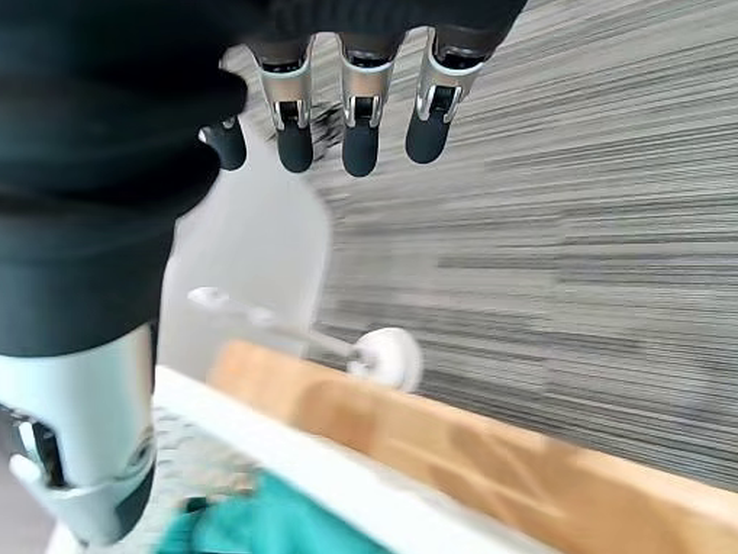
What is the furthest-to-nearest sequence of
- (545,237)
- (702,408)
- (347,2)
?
(545,237) → (702,408) → (347,2)

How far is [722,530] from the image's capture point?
18.1 centimetres

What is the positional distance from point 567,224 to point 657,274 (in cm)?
14.3

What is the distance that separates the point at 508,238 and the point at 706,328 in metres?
0.292

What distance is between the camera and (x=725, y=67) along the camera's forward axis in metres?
0.682

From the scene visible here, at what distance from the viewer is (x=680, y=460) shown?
56.3 cm

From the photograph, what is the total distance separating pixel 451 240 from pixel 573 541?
68.2cm

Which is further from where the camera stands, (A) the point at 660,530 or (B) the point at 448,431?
(B) the point at 448,431

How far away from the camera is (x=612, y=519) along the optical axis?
20.1cm

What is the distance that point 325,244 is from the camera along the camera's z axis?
947 millimetres

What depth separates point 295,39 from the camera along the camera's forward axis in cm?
10.2

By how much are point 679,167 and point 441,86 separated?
0.658 m

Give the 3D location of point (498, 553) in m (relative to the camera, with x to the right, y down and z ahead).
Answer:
(0.031, 0.068, 0.118)

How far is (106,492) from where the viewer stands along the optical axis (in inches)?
2.56

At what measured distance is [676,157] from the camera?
2.225 feet

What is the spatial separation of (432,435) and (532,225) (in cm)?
57.9

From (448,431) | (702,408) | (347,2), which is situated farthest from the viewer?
(702,408)

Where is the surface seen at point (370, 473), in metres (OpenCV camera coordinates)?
(0.000, 0.060, 0.141)

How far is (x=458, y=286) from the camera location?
2.688 feet

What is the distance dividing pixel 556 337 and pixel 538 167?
29.2 centimetres

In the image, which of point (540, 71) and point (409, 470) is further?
point (540, 71)

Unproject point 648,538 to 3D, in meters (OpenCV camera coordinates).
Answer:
(0.108, 0.102, 0.191)

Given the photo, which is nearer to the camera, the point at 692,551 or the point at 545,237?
the point at 692,551
